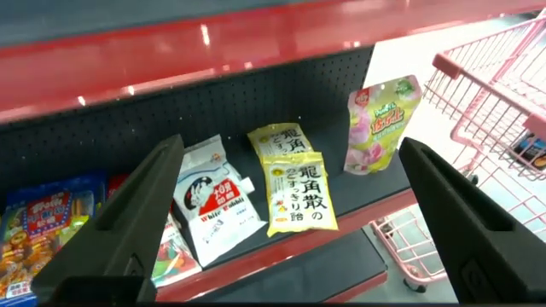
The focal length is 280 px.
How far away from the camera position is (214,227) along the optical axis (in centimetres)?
50.0

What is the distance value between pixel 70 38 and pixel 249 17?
115mm

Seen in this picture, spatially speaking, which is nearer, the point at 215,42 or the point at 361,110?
the point at 215,42

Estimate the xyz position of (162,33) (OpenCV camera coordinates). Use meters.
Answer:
(-0.072, -0.084, 0.185)

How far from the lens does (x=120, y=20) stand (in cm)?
18.1

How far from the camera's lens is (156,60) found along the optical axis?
18.9 centimetres

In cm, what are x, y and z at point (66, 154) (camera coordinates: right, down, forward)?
(-40.0, -1.0, 54.3)

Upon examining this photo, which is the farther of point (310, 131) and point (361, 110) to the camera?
point (310, 131)

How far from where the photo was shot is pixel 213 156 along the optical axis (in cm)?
58.1

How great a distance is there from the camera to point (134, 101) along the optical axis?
0.526m

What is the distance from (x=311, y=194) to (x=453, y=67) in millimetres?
374

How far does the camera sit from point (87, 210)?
1.696 ft

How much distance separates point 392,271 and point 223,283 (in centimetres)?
71.6

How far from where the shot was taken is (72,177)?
1.852ft

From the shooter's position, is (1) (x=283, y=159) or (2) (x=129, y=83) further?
(1) (x=283, y=159)

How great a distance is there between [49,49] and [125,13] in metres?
0.052

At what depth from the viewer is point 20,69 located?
167 mm

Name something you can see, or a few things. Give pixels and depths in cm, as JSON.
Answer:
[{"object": "pastel pouch", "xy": [381, 124], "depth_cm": 54.6}, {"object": "white bag", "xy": [213, 205], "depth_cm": 51.9}]
